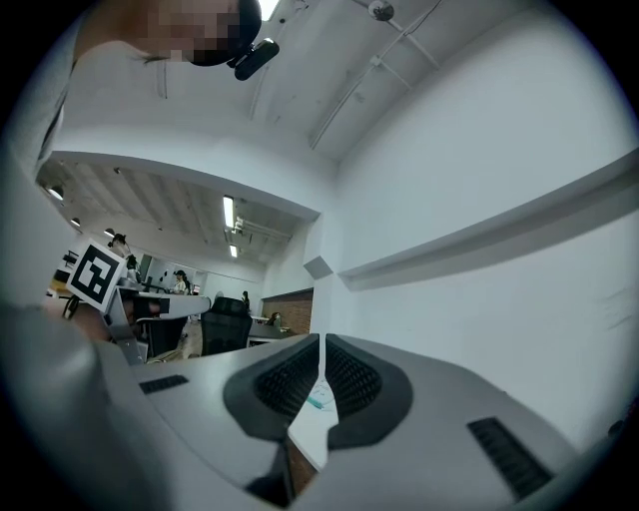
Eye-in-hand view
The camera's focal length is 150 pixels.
Based on this photo, what's the distance between pixel (411,313) and pixel (361,188) in meters?
About 1.1 metres.

Need to know if pixel (261,271) is further from the camera than pixel (360,137).
Yep.

Can you tell me whether pixel (411,313) or pixel (297,197) is closer to the camera?
Pixel (411,313).

how far is pixel (297,197) from pixel (261,271) in real life
Answer in meters.
About 5.7 metres.

Pick the nearer of pixel (361,188) and pixel (384,273).
Pixel (384,273).

Find the distance between pixel (218,173) and the camera. Answer in meters.
About 1.2 metres.

